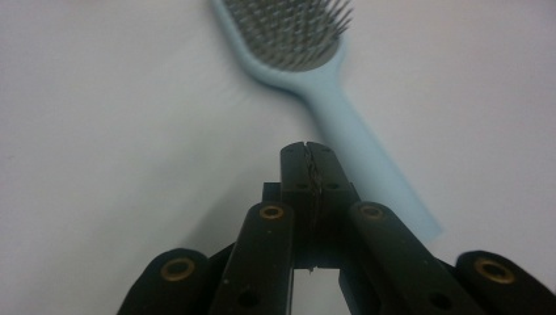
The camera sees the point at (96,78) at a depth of 7.0 inches.
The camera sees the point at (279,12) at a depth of 6.7 inches.
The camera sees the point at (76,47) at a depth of 7.3 inches.
